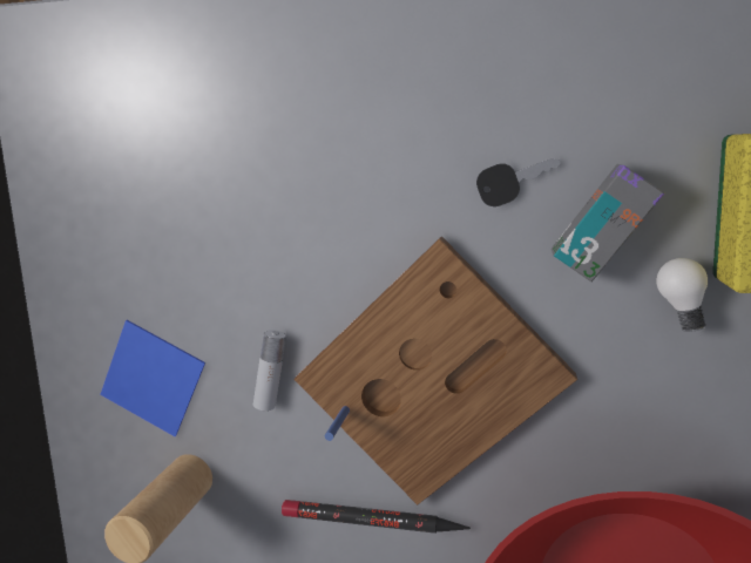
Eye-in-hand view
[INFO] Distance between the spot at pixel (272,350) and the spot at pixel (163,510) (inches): 5
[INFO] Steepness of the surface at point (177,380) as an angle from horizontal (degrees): 0
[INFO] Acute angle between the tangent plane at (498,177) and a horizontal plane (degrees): 0
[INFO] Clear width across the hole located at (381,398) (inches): 1
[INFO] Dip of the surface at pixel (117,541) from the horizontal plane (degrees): 0
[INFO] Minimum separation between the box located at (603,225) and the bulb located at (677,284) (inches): 1
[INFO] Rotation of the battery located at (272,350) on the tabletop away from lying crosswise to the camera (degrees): 79
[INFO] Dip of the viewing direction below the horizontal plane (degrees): 72
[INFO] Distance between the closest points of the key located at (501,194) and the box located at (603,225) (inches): 1
